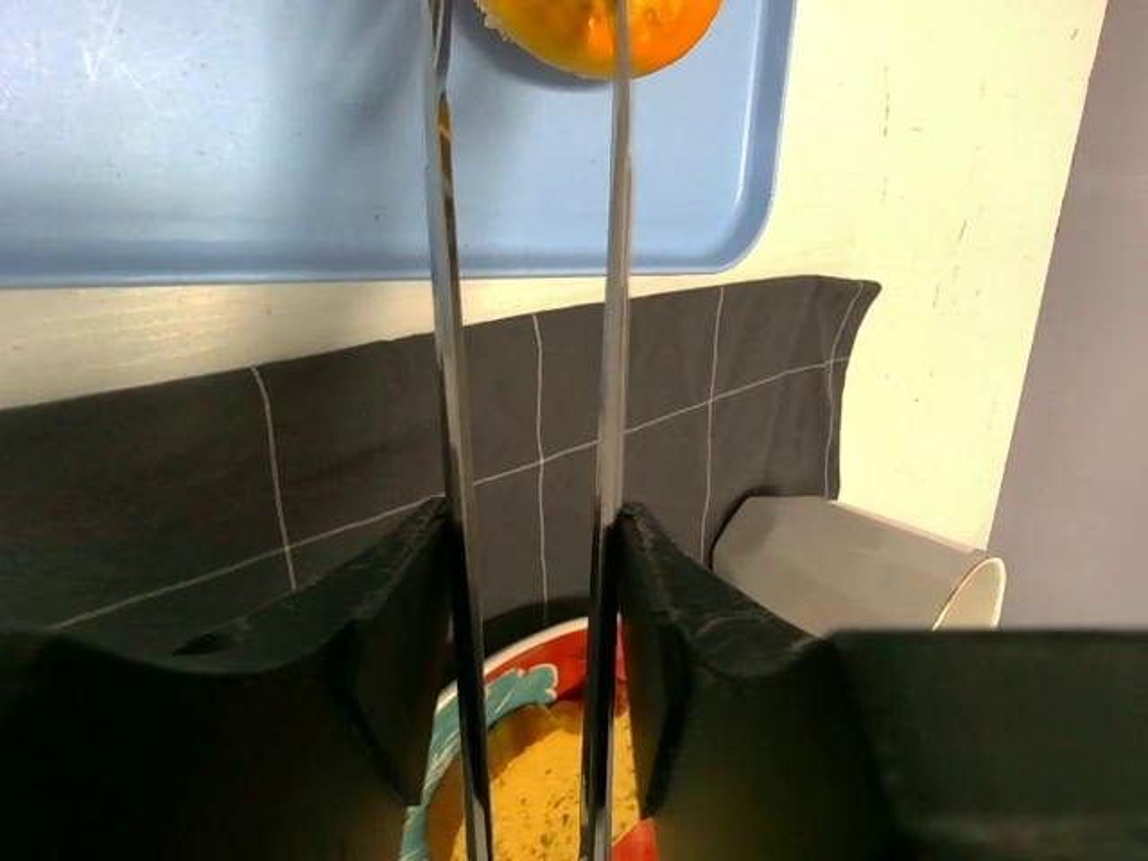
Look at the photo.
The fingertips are 91 mm off the work surface.
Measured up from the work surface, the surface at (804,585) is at 56 mm.
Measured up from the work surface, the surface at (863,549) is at 71 mm.
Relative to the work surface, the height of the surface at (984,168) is 0 mm.
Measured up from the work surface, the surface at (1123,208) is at 28 mm.
